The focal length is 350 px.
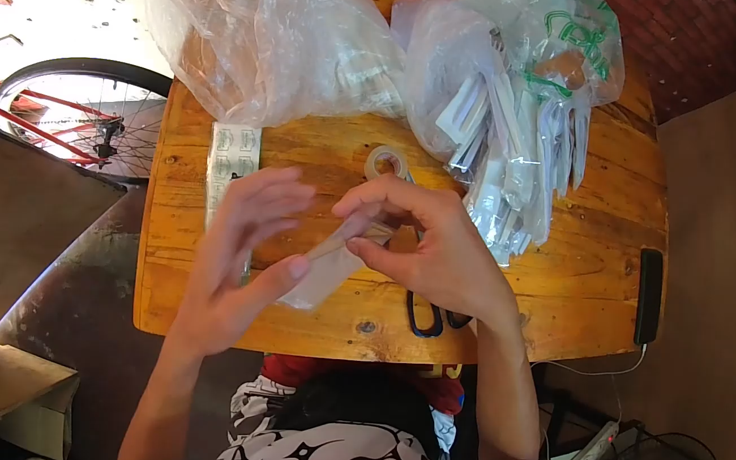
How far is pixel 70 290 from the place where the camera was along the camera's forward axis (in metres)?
0.864

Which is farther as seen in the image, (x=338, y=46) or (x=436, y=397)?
(x=436, y=397)

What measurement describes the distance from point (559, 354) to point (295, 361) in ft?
1.235

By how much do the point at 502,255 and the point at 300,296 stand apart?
230 millimetres

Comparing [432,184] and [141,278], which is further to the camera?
[432,184]

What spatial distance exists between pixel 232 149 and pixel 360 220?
0.166 m

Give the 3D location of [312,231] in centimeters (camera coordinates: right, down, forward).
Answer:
(-5.8, 0.1, 36.1)

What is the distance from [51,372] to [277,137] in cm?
118.1

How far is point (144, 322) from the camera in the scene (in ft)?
1.032

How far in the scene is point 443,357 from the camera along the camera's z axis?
37.7 centimetres

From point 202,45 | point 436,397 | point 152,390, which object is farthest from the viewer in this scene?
point 436,397

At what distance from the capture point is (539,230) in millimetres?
335

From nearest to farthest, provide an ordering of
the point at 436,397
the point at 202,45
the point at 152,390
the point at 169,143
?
the point at 152,390, the point at 202,45, the point at 169,143, the point at 436,397

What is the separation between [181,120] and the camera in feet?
1.127

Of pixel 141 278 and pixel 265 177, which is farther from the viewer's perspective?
pixel 141 278

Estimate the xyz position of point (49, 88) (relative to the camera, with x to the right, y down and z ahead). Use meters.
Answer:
(-1.408, -0.701, 0.995)

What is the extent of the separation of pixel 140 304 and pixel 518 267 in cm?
44.7

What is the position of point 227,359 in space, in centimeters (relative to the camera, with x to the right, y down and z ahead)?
(-47.0, 44.9, 107.2)

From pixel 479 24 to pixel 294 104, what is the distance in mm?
199

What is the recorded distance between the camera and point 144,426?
243 millimetres

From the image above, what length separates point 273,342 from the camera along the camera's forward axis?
0.347 metres

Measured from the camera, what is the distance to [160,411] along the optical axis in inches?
9.63

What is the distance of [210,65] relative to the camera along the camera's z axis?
1.046ft
